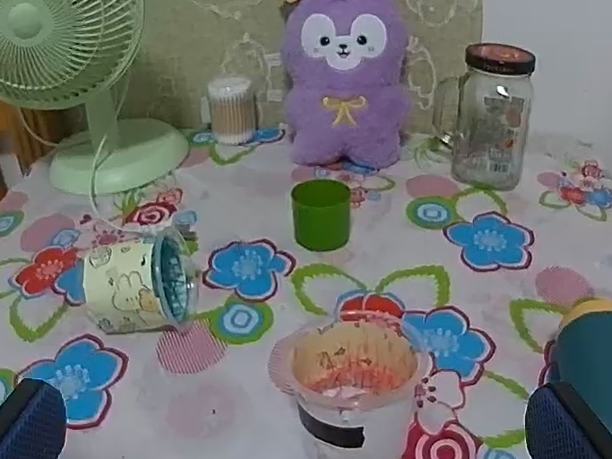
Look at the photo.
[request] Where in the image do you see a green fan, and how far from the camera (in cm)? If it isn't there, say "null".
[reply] (46,18), 43.6cm
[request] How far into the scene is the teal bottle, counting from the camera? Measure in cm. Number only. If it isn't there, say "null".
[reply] 27.8
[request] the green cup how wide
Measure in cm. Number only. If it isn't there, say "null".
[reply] 5.0
